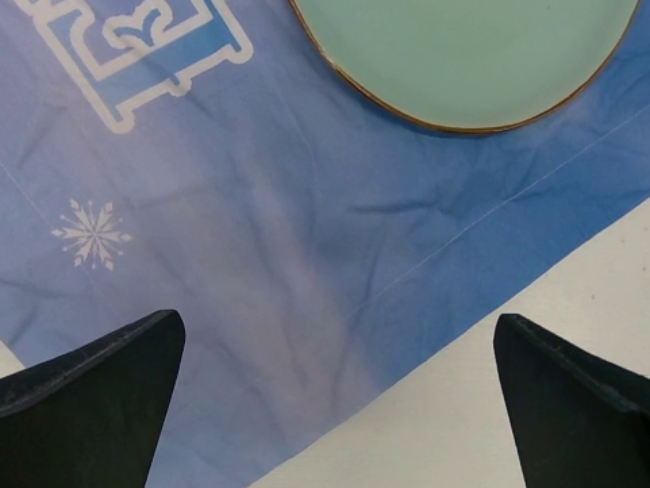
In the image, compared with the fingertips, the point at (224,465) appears lower.
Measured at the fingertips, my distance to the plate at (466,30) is 192 millimetres.
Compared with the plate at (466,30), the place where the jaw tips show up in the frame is lower.
